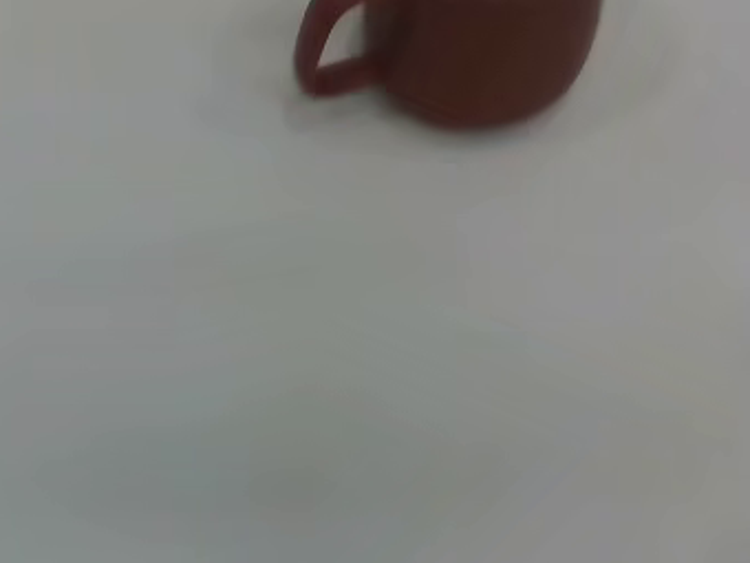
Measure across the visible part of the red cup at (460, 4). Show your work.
Actual size ≈ 10.7 cm
Endpoints: (309, 4), (601, 4)
Apparent size = 601 − 309 = 292 px
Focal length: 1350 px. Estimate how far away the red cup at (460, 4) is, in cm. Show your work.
Depth = focal length × actual size ÷ apparent size = 1350 × 10.7 ÷ 292 = 49.5 cm
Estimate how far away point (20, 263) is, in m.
0.53
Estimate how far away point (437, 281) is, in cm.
52.0
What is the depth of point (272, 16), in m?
0.58
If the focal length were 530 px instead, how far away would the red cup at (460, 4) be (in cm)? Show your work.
Depth = focal length × actual size ÷ apparent size = 530 × 10.7 ÷ 292 = 19.4 cm
